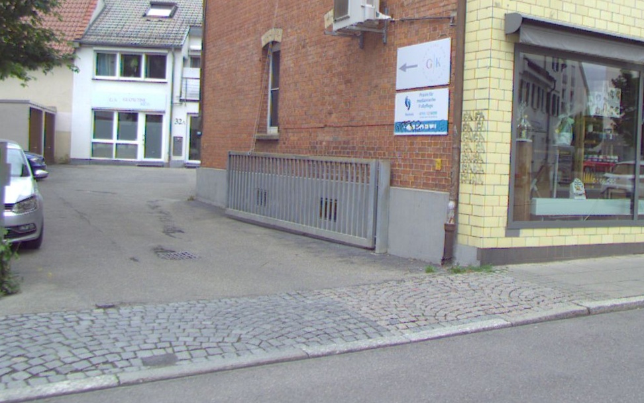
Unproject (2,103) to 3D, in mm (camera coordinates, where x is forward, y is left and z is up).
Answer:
(23436, 11598, 3424)

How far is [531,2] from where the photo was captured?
836 cm

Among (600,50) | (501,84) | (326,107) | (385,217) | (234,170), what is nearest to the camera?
(501,84)

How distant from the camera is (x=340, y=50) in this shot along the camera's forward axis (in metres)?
10.9

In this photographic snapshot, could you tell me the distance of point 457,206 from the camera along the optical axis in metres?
8.46

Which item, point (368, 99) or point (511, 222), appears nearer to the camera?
point (511, 222)

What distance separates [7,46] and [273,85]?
9.43 metres

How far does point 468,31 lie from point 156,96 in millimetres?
23496

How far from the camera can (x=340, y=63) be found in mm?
10882

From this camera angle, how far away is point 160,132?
29.8 m

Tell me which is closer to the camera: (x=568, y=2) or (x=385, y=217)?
(x=568, y=2)

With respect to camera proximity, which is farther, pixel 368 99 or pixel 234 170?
pixel 234 170

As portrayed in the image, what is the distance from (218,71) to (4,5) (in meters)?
6.56

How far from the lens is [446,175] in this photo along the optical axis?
854 centimetres

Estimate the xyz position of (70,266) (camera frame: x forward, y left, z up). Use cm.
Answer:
(763, 293, -72)

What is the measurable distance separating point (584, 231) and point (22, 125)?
2080 centimetres

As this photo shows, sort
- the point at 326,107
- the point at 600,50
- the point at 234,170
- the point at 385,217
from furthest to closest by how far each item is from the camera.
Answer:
the point at 234,170 > the point at 326,107 > the point at 385,217 > the point at 600,50

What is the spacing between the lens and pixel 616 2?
9.20m

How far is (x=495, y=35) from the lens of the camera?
26.4ft

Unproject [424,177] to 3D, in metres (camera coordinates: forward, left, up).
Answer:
(9.08, -1.42, 0.33)

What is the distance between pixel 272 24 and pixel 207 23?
3.96 metres

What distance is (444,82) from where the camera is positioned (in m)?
8.67

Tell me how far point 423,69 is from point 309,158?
11.0 feet
